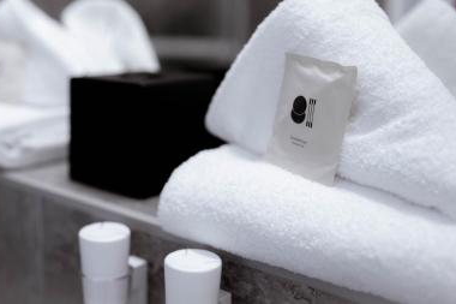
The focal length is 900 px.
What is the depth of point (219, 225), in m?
0.723
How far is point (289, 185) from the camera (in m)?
0.714
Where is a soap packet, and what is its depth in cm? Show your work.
Pixel: (312, 117)
Edges: (303, 176), (321, 60)
Apparent span = √((321 - 303)² + (176 - 60)²) = 117 px
Real span ≈ 9.4 cm
Distance = focal length × real span / apparent span = 900 × 9.4 / 117 = 72.3 cm
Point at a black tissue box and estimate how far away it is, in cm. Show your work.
Pixel: (137, 129)
Edges: (70, 158), (219, 81)
Apparent span = √((219 - 70)² + (158 - 81)²) = 168 px
Real span ≈ 15.9 cm
Distance = focal length × real span / apparent span = 900 × 15.9 / 168 = 85.2 cm
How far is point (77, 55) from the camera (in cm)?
101.8
